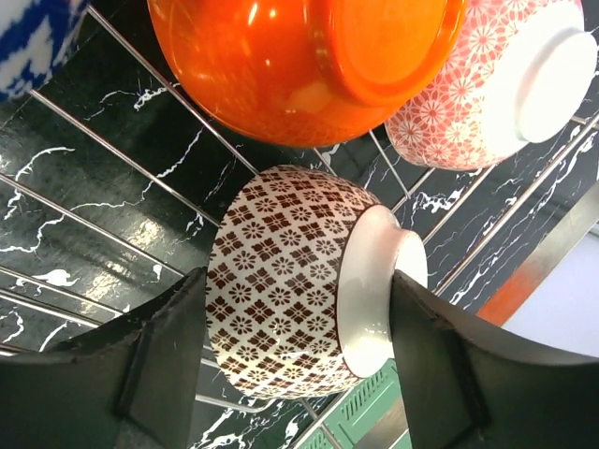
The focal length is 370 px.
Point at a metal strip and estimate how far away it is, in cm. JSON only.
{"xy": [52, 107], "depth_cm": 14.1}
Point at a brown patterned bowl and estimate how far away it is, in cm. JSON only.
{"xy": [309, 250], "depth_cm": 13.1}
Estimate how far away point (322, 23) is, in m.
0.089
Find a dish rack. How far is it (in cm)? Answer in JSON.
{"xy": [319, 429], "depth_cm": 37.9}
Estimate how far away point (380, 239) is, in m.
0.139
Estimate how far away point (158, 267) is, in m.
0.199
